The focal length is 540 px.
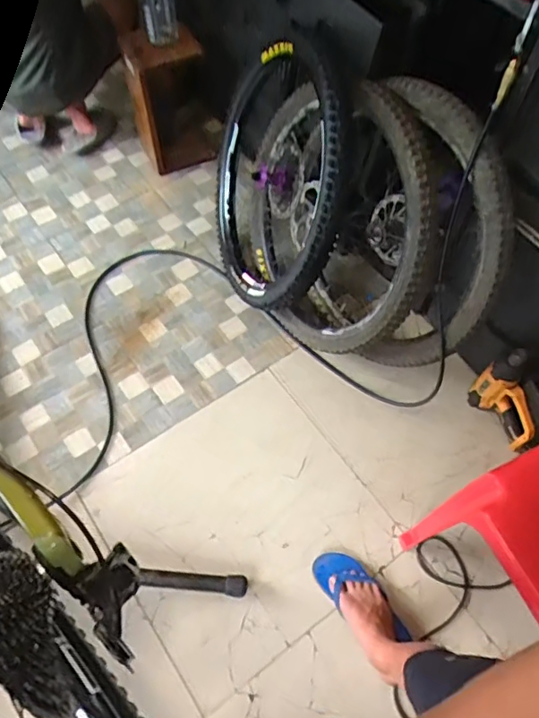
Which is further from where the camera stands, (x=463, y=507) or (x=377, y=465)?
(x=377, y=465)

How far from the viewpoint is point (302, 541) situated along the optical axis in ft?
4.188

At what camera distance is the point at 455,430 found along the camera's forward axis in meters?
1.416

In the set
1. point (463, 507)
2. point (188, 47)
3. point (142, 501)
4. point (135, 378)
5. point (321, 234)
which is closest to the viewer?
point (463, 507)

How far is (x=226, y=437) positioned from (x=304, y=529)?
0.999ft

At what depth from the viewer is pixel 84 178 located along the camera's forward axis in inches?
74.65

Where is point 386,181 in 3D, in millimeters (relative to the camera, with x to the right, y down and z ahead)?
(291, -443, 1337)

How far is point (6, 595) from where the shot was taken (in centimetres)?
36.6

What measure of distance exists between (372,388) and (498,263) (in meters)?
0.550

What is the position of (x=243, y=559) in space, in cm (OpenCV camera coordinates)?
(-5.9, 46.8, 124.8)

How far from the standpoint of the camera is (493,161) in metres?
1.048

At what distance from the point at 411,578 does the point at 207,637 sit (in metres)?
0.478

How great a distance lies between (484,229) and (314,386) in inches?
23.27

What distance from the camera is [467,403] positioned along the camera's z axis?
144.2cm

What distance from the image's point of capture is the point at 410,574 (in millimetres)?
1238

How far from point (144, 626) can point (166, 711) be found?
16.8cm

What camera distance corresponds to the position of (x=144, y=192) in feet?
6.180

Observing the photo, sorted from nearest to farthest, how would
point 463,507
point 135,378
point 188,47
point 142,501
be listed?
point 463,507 < point 142,501 < point 135,378 < point 188,47

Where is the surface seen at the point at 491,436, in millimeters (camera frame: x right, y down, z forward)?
(587, 204, 1414)

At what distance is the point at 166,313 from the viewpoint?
5.187 ft

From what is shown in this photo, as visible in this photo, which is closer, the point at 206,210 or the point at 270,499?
the point at 270,499

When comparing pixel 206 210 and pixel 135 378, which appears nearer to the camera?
pixel 135 378

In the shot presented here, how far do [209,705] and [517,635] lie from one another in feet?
2.213
